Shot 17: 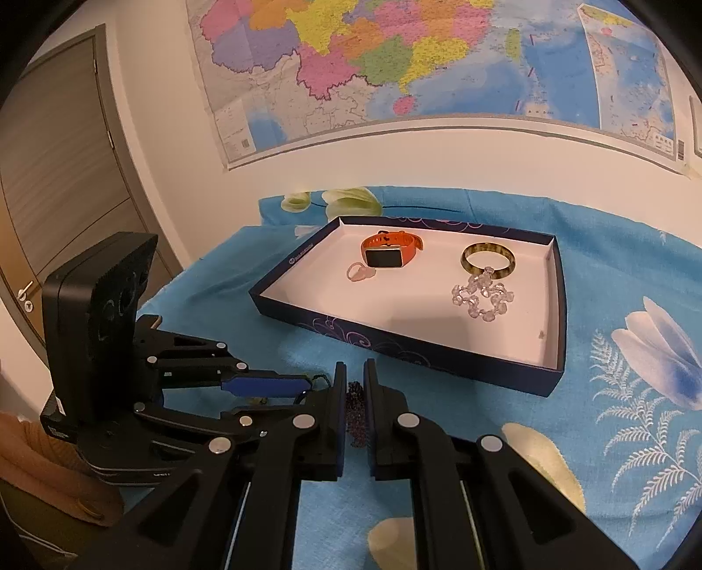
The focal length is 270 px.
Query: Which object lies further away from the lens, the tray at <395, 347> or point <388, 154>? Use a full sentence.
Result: Of the tray at <395, 347> and point <388, 154>, the more remote from the camera is point <388, 154>.
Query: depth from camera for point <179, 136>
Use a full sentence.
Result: The camera sees point <179, 136> at a depth of 0.616 meters.
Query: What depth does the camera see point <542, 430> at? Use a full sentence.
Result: Point <542, 430> lies at roughly 0.127 meters from the camera.
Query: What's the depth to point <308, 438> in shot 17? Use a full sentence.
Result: The depth of point <308, 438> in shot 17 is 0.074 meters.
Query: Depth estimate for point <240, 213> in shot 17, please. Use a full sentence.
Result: The estimated depth of point <240, 213> in shot 17 from the camera is 0.692 meters.
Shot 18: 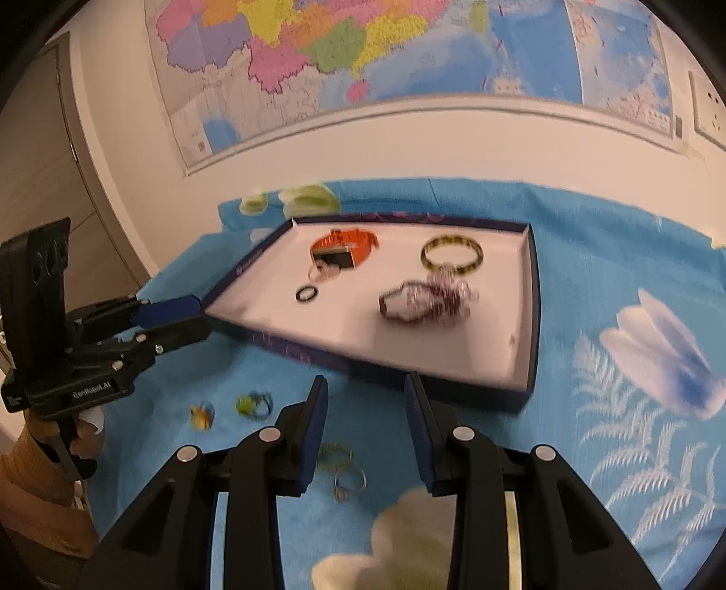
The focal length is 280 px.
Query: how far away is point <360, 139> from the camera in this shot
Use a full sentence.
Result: The distance between the lens and point <360, 139> is 0.327 meters.
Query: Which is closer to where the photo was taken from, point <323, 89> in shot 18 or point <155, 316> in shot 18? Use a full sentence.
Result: Between point <323, 89> in shot 18 and point <155, 316> in shot 18, the one closer to the camera is point <155, 316> in shot 18.
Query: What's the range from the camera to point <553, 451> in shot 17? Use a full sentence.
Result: The distance from the camera to point <553, 451> in shot 17 is 0.112 meters.
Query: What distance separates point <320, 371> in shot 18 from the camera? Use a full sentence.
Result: The camera depth at point <320, 371> in shot 18 is 0.198 meters.
